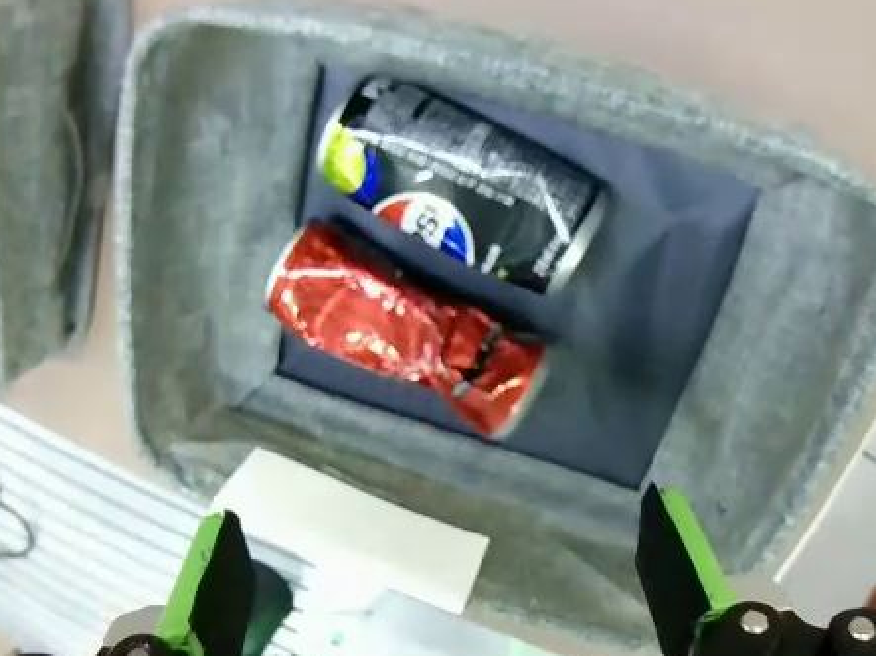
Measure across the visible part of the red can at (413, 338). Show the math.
Actual span ≈ 12.7 cm
Edge pixels: (279, 263), (527, 402)
Apparent span = sqrt((527 - 279)^2 + (402 - 263)^2) = 284 px
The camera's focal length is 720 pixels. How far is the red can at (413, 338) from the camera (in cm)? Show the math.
Distance = focal length * actual span / apparent span = 720 * 12.7 / 284 = 32.2 cm
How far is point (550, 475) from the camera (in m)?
0.36
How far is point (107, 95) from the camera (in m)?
0.34
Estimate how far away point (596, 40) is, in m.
0.29
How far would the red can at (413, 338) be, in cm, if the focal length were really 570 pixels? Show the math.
Distance = focal length * actual span / apparent span = 570 * 12.7 / 284 = 25.5 cm
